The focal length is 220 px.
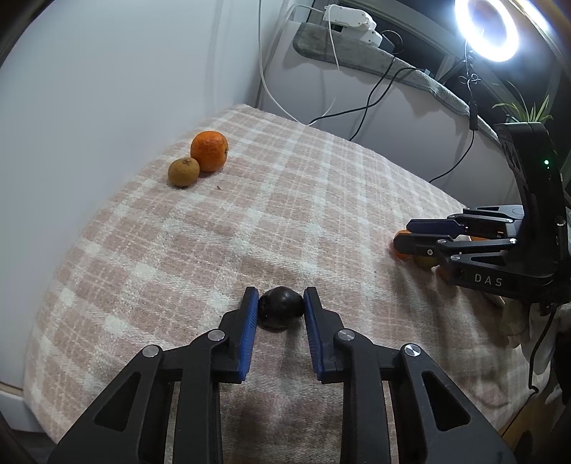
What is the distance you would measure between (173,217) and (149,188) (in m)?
0.044

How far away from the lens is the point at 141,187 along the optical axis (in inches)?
6.26

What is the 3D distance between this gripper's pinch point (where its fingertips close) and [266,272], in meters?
0.018

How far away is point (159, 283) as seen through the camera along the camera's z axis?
4.51 inches

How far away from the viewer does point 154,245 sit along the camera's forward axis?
0.425ft

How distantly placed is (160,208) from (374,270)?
17.6 centimetres

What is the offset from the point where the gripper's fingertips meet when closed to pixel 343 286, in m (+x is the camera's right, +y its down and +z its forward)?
(0.043, 0.000, 0.016)

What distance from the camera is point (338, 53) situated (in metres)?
0.327

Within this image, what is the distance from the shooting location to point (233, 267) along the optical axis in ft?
0.445

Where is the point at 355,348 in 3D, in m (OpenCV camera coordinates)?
(0.027, 0.041, 0.071)

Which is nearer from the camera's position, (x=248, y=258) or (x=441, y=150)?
(x=248, y=258)

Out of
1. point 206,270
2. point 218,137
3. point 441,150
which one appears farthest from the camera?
point 441,150

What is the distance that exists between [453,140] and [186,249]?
0.609m

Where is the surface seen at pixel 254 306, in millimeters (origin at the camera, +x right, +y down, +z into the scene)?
(-14, 35, 106)

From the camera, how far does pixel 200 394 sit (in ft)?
0.163

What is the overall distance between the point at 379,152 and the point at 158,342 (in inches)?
22.24

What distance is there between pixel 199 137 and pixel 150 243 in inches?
4.12

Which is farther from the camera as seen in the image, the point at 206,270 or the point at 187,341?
the point at 206,270

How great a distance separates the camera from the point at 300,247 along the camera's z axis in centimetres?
16.0

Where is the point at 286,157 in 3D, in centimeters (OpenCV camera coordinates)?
(0.5, -9.1, 24.1)

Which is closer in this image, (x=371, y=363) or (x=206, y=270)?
(x=371, y=363)

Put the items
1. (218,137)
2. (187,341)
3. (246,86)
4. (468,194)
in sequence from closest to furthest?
(187,341) → (218,137) → (246,86) → (468,194)

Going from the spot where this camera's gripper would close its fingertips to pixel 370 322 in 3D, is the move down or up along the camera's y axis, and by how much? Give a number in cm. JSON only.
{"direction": "down", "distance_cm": 2.4}

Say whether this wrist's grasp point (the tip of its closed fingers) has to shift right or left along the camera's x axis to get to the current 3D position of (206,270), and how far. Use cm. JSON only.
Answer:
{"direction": "left", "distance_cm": 4.6}

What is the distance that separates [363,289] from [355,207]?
9.6 centimetres

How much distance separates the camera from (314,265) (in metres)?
0.152

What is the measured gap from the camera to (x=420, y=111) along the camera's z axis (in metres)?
0.372
